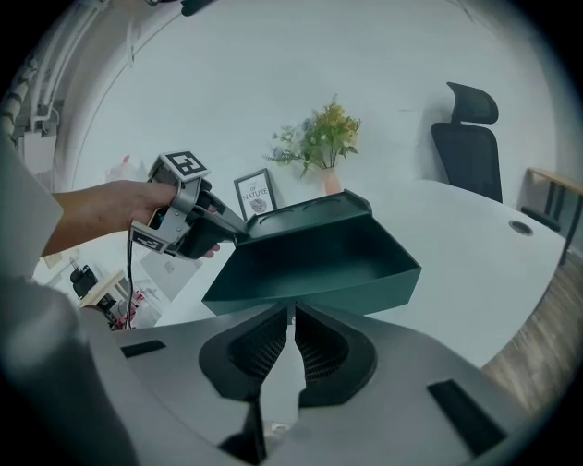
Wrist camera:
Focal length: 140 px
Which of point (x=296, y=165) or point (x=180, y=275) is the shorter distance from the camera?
Point (x=296, y=165)
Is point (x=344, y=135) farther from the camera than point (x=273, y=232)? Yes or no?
Yes
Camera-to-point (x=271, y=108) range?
16.7 inches
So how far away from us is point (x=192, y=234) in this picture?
8.2 inches
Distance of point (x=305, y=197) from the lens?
22.4 inches
